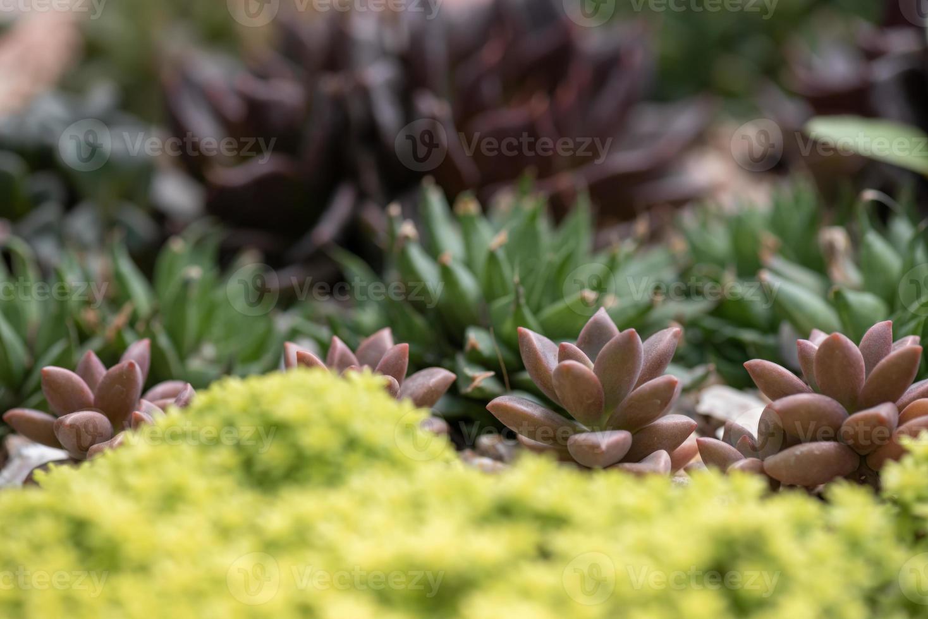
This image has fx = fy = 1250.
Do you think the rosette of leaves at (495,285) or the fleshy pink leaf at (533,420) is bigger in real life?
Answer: rosette of leaves
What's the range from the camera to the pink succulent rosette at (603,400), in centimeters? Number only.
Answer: 30.0
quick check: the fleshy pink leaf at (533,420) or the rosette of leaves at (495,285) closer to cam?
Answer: fleshy pink leaf
